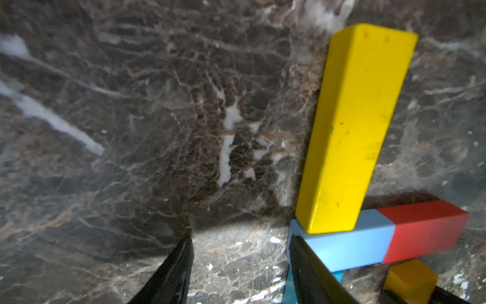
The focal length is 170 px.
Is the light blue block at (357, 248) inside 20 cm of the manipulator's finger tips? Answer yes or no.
yes
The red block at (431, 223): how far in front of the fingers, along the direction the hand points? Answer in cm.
1.1 cm
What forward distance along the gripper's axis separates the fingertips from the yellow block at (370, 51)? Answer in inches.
0.4 in
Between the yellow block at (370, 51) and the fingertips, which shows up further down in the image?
the fingertips
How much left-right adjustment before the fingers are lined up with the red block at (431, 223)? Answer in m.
right by 0.118 m
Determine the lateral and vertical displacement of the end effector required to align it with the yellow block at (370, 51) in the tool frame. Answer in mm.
right by 50 mm, up by 89 mm
